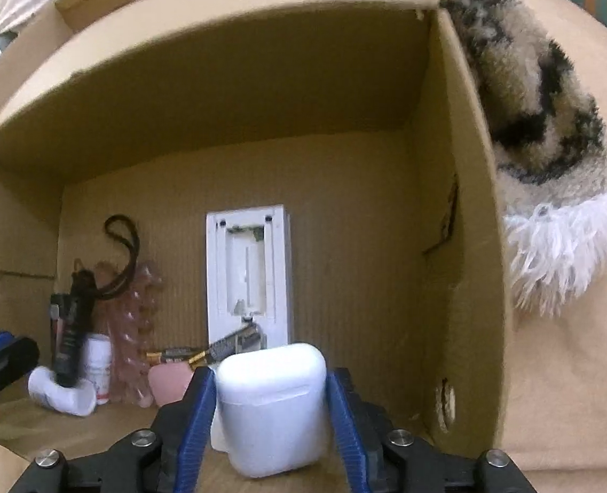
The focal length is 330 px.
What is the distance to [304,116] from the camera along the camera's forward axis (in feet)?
0.57

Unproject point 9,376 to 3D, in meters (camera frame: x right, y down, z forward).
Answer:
(-0.135, 0.055, 0.097)

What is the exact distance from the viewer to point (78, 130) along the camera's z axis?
150 millimetres

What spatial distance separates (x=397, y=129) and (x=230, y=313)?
142 millimetres

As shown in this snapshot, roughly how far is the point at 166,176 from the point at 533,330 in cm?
25.4

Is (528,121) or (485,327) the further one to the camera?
(528,121)

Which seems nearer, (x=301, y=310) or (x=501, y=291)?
(x=501, y=291)

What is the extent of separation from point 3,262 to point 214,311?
0.535 feet

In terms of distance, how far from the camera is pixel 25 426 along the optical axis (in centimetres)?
11.4

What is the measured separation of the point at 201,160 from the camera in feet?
0.66

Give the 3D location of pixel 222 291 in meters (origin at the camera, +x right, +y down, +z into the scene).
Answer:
(-0.042, 0.023, 0.165)

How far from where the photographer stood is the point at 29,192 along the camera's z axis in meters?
0.18

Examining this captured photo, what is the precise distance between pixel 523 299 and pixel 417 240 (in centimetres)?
6.9

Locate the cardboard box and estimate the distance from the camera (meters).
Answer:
(463, 244), 0.108 meters

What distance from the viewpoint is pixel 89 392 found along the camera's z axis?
160 millimetres

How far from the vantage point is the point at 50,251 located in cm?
20.5

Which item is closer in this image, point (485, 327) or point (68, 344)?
point (485, 327)

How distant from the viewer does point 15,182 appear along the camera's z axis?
0.557 ft
